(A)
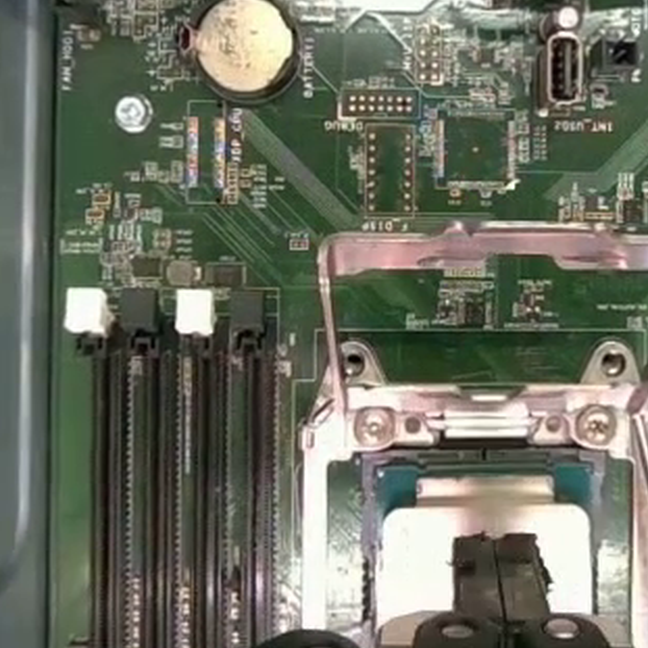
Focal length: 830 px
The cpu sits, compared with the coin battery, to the right in the photo.
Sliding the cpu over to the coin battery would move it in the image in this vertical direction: up.
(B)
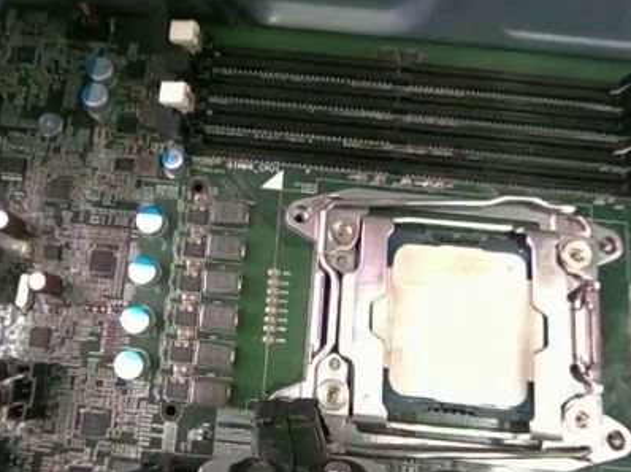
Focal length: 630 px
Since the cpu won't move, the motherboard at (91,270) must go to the right in the image to meet it.
